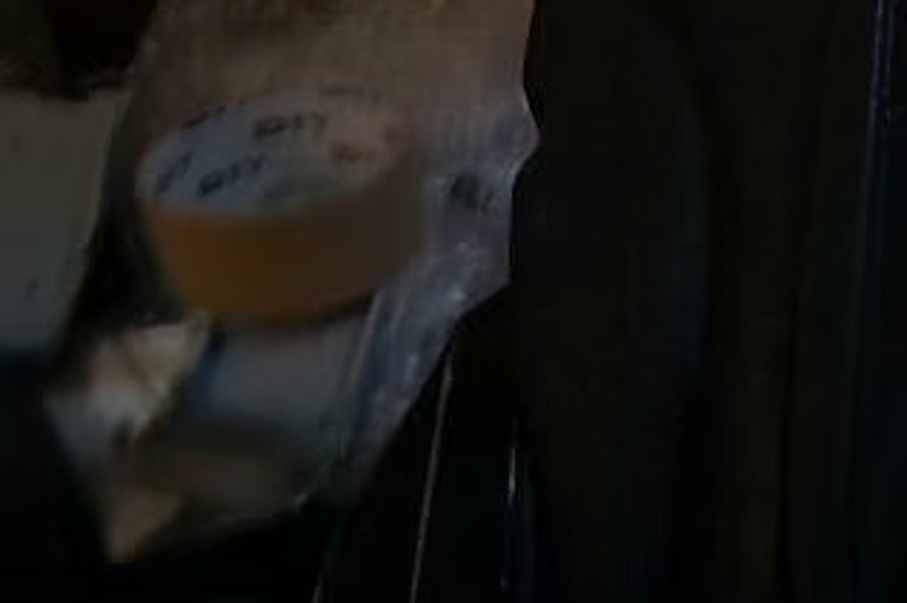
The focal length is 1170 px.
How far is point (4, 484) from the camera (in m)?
0.257
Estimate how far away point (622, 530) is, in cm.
7.3
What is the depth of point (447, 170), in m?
0.324
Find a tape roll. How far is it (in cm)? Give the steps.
Pixel: (284, 195)
Edge pixels: (152, 242), (417, 172)
Span in the image = √((417 − 152)² + (242 − 172)²) = 274 px
Real span ≈ 6.7 cm
Distance from the camera = focal length × real span / span in the image = 1170 × 6.7 / 274 = 28.6 cm
